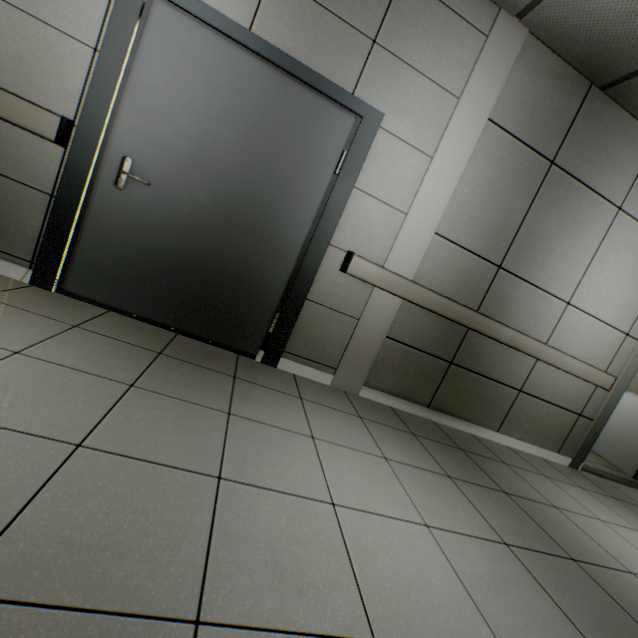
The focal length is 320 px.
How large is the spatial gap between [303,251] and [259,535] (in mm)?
1979

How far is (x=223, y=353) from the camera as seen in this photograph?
8.35 feet

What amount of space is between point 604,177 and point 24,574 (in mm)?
4450

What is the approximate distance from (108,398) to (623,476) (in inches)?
248

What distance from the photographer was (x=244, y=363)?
253cm

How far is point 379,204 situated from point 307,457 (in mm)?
2001

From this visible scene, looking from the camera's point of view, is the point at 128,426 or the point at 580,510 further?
the point at 580,510

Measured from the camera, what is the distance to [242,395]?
199 centimetres

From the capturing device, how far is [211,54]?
2.17 m

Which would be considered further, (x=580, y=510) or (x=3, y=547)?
(x=580, y=510)

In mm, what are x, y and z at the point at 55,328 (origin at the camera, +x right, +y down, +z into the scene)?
(-1501, 54, 1815)

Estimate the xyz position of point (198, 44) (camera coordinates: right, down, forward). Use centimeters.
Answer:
(-81, -184, 214)

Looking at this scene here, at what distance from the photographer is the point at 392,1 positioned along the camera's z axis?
232 cm

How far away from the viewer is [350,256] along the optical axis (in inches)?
103

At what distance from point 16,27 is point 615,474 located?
7500mm

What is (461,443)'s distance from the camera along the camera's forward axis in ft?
9.44

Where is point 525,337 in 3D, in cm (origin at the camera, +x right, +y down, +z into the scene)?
(203, 18, 313)

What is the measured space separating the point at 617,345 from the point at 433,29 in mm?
3589

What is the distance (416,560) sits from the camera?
1261 millimetres

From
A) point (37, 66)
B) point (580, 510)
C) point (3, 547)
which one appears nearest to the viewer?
point (3, 547)

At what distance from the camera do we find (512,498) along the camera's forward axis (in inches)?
86.4

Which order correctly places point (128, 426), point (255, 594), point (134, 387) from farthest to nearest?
point (134, 387), point (128, 426), point (255, 594)

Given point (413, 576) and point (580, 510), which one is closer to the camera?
point (413, 576)
